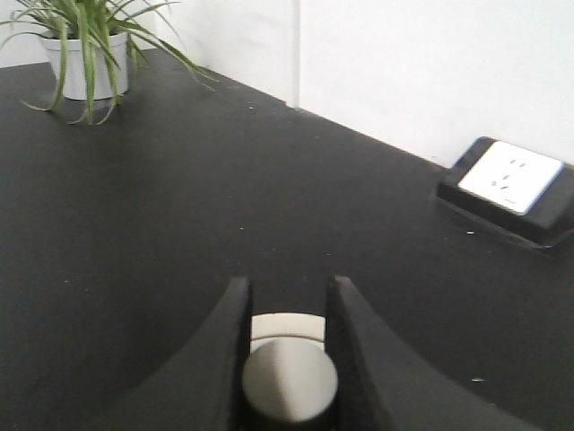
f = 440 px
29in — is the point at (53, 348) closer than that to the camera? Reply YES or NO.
YES
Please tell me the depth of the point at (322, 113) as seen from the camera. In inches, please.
Seen from the camera, the point at (322, 113) lies at a depth of 36.5in.
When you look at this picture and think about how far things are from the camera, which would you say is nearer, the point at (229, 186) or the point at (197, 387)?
Between the point at (197, 387) and the point at (229, 186), the nearer to the camera turns out to be the point at (197, 387).
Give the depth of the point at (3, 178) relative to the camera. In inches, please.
The point at (3, 178) is at a depth of 25.5in.
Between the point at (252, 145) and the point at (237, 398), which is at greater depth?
Comparing the point at (252, 145) with the point at (237, 398), the object at greater depth is the point at (252, 145).
